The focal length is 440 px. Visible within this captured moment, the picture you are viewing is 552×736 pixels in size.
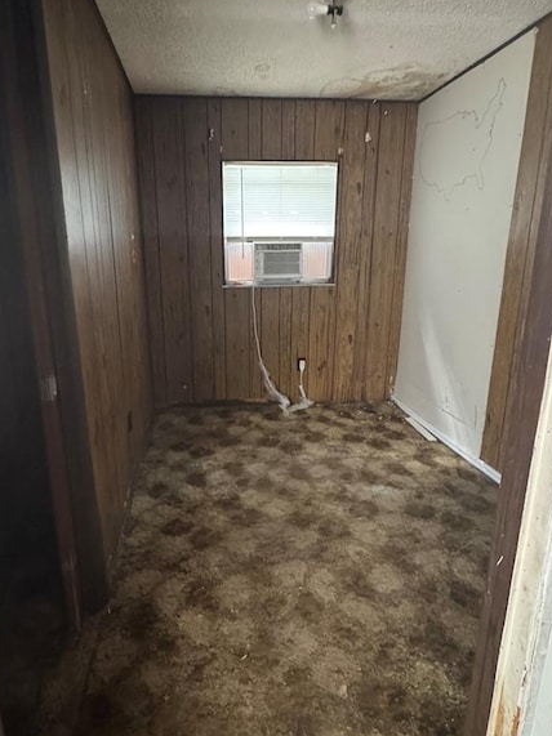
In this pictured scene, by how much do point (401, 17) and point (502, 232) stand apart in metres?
1.23

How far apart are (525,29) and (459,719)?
2964 mm

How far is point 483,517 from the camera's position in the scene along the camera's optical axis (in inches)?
93.3

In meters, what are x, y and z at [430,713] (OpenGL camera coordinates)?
(0.46, -1.04, -1.40)

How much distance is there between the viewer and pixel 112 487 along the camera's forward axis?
190 centimetres

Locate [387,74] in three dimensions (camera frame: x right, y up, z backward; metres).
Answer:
(0.69, 1.86, -2.79)

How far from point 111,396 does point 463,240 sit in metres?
2.39

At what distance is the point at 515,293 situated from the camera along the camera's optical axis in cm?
251

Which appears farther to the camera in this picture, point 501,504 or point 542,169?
point 542,169

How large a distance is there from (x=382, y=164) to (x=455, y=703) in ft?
10.9

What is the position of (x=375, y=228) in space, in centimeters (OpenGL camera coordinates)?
(78, 113, -359)

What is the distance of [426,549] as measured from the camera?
6.91 feet

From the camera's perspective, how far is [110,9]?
6.08 ft

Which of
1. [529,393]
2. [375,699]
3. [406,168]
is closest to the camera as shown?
[529,393]

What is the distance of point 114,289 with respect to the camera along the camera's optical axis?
2.12 meters

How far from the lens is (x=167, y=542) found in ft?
6.75

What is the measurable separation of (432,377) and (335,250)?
48.8 inches

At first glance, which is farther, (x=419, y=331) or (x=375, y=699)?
(x=419, y=331)

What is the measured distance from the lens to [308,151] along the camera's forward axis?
3.35 metres

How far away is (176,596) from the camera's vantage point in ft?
5.75

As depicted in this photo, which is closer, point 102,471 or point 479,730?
point 479,730

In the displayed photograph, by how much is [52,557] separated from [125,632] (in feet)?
1.35

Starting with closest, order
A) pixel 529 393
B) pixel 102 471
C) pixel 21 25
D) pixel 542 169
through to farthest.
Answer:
pixel 529 393
pixel 21 25
pixel 102 471
pixel 542 169
